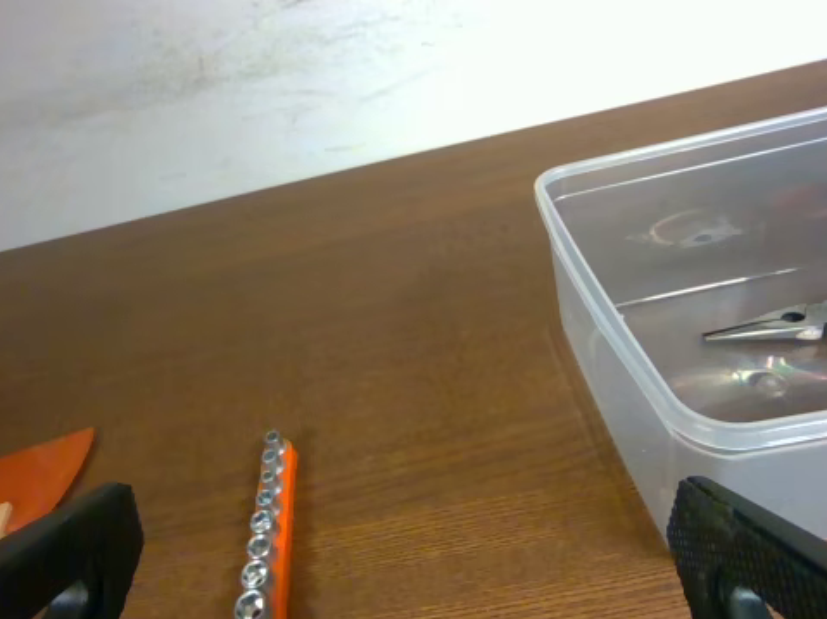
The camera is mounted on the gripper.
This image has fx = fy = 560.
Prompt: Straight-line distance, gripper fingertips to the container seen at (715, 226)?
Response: 29.6 centimetres

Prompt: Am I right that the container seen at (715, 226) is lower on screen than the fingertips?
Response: no

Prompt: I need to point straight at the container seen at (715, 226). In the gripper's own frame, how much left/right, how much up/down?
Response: 17.5 centimetres to the right and 2.4 centimetres down

